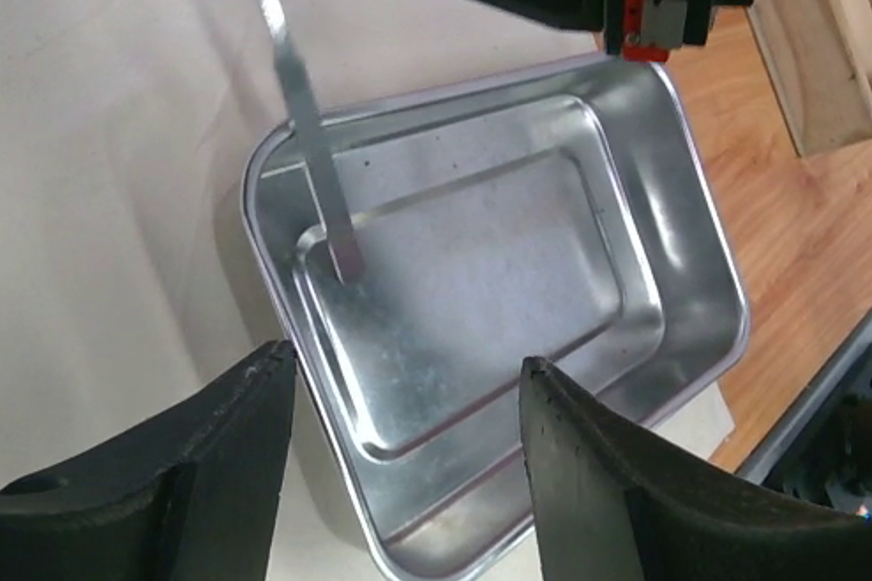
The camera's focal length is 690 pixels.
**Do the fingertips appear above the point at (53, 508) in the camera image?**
yes

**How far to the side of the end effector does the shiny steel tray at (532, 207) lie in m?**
0.056 m right

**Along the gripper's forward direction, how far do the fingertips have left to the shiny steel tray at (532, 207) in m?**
0.157 m

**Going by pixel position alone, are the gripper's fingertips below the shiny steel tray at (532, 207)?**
yes

